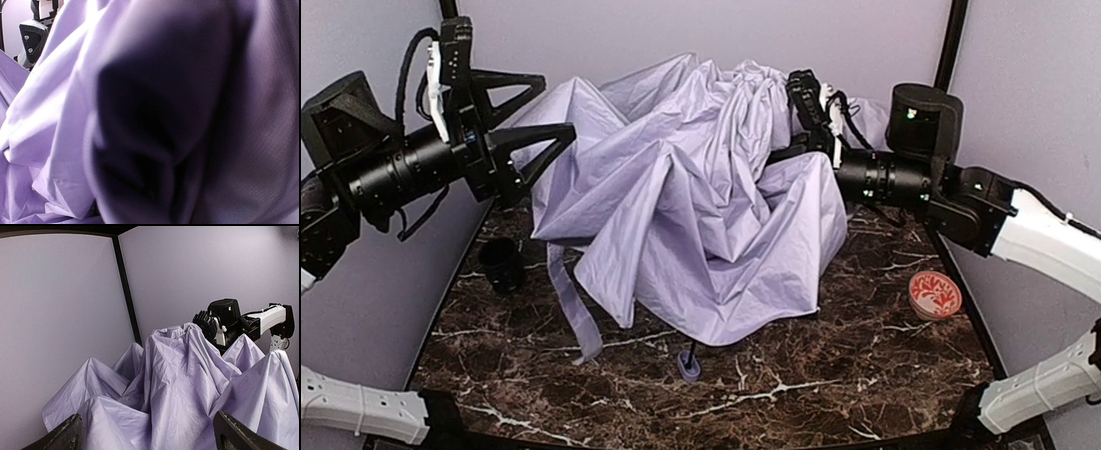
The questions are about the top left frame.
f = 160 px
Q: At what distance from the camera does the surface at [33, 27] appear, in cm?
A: About 15.8 cm
